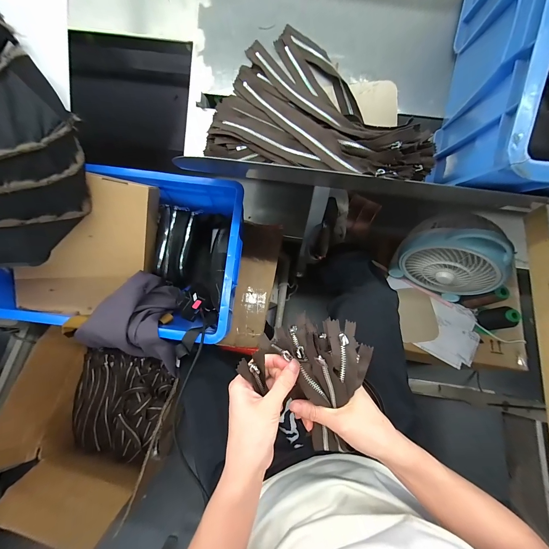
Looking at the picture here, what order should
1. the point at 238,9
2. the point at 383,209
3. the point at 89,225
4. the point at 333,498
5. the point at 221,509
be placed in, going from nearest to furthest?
the point at 221,509
the point at 333,498
the point at 238,9
the point at 89,225
the point at 383,209

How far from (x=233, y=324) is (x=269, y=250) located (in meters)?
0.246

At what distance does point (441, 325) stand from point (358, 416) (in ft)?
1.757

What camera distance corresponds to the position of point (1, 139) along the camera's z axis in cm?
39.9

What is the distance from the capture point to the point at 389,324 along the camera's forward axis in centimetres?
43.0

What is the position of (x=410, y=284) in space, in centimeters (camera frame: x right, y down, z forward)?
(38.0, 2.9, 70.3)

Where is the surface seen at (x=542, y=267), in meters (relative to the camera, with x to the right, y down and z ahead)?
(0.377, -0.009, 0.355)

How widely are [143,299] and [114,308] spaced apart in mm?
60

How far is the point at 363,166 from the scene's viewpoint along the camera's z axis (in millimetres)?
381

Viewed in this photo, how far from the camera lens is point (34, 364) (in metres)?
0.756

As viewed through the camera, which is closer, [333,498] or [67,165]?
[333,498]

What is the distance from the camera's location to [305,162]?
423mm

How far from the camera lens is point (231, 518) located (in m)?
0.236

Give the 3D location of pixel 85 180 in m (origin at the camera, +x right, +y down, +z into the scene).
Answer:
(-0.387, -0.192, 0.515)

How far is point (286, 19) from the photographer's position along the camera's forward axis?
17.64 inches

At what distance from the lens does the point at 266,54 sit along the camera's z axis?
0.455 m

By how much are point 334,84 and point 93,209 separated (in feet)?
1.782

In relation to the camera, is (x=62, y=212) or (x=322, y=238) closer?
(x=62, y=212)

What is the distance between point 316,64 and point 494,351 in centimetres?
79.3

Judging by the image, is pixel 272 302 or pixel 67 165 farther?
pixel 272 302

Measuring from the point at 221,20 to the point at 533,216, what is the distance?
0.618m

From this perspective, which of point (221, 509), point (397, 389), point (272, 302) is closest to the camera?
point (221, 509)

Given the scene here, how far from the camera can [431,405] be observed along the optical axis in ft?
3.226
